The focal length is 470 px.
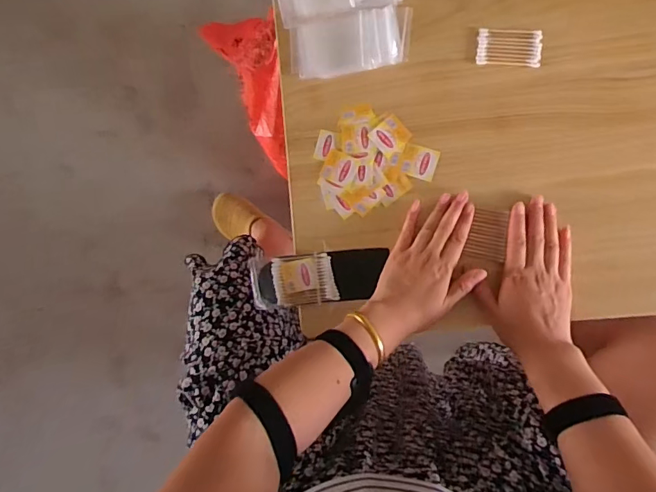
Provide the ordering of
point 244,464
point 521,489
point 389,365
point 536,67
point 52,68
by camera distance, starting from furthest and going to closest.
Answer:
point 52,68
point 389,365
point 536,67
point 521,489
point 244,464

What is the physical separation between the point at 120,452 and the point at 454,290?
3.103 feet

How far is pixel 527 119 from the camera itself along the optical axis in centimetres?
56.0

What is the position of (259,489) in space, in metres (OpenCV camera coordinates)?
(-0.053, 0.189, 0.364)

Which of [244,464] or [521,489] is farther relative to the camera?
[521,489]

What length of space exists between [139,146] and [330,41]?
838mm

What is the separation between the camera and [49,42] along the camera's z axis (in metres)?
1.118

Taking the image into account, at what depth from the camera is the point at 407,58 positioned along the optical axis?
58.7 cm

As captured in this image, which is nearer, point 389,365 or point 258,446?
point 258,446

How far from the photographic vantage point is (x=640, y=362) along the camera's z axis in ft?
1.748

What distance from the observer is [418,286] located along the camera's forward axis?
532 millimetres

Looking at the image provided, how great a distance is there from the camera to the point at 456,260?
539 millimetres

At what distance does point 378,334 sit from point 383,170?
0.682 feet

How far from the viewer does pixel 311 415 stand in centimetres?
42.4

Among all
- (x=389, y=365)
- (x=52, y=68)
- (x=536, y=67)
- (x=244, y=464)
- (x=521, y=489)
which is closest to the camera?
(x=244, y=464)

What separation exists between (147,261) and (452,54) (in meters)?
0.901

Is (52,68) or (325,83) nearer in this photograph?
(325,83)

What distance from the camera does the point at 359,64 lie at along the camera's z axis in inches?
23.08

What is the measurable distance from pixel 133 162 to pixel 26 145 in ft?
0.804

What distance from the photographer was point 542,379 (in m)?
0.469

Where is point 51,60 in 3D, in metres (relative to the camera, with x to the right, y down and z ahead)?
(-0.676, -0.454, 1.145)

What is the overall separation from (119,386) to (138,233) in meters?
0.384

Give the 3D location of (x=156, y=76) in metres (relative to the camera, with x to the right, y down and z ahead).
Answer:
(-0.438, -0.431, 1.195)
